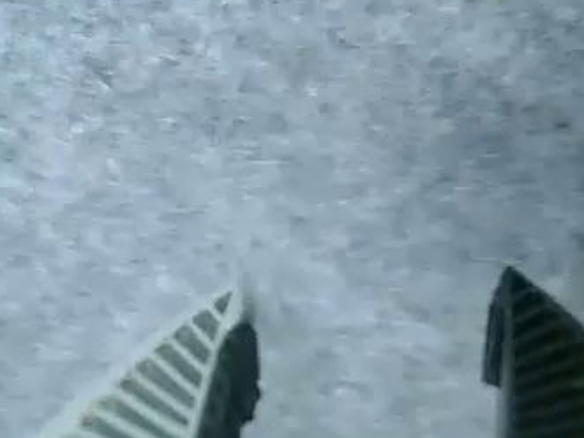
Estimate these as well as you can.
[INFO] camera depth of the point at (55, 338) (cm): 19.2
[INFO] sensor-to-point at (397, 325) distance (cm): 18.2
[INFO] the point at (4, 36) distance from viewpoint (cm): 17.1
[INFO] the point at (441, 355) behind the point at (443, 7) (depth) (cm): 2.4
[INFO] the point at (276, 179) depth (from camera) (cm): 17.4
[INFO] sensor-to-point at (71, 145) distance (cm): 17.7
